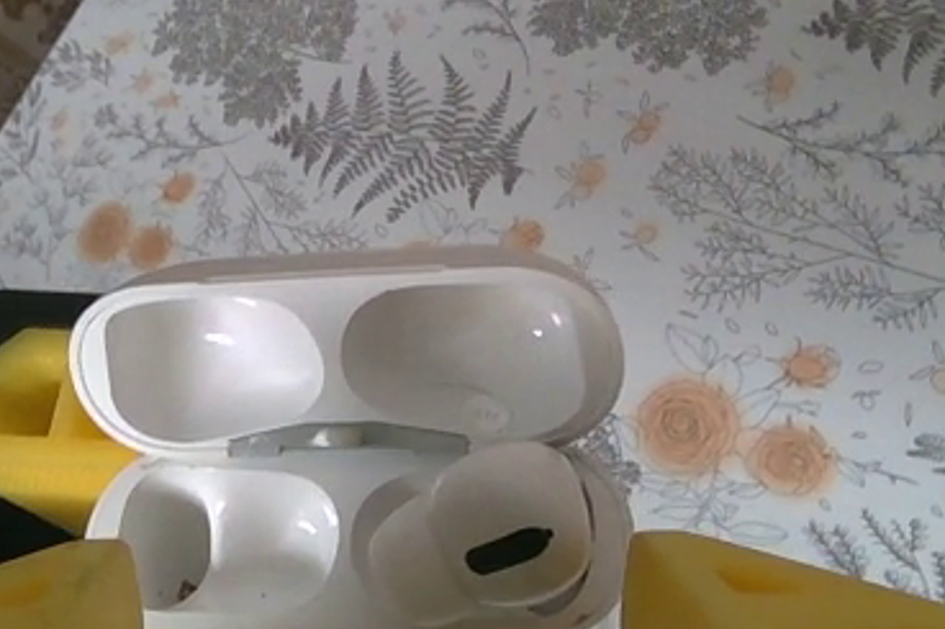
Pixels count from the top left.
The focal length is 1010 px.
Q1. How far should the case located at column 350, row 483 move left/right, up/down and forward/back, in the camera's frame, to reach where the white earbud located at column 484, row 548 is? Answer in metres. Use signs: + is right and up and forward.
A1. (0.013, -0.003, -0.011)

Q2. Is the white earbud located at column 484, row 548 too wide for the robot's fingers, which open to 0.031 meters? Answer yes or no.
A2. no

